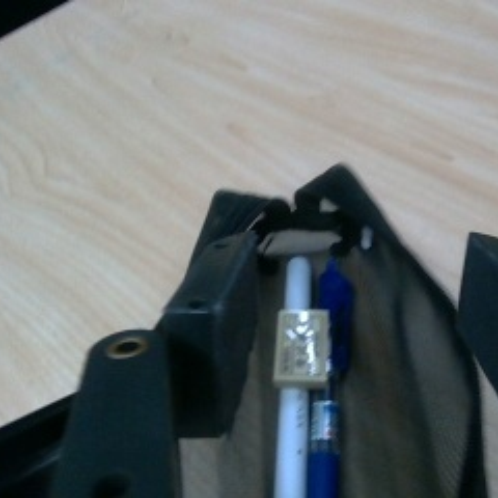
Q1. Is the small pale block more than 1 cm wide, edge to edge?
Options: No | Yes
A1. Yes

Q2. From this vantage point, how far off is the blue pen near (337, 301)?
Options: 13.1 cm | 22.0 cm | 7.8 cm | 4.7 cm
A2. 22.0 cm

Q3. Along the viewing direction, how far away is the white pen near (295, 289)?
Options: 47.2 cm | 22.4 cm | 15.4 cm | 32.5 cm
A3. 22.4 cm

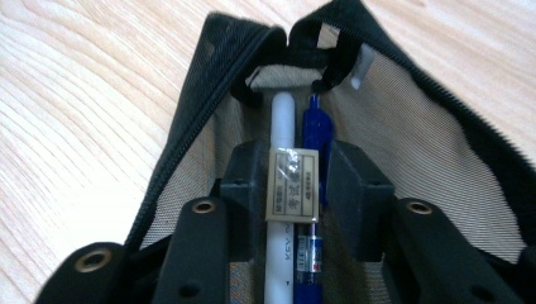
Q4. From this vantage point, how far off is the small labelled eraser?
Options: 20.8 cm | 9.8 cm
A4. 9.8 cm

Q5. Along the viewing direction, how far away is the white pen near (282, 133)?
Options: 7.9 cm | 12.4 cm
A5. 12.4 cm

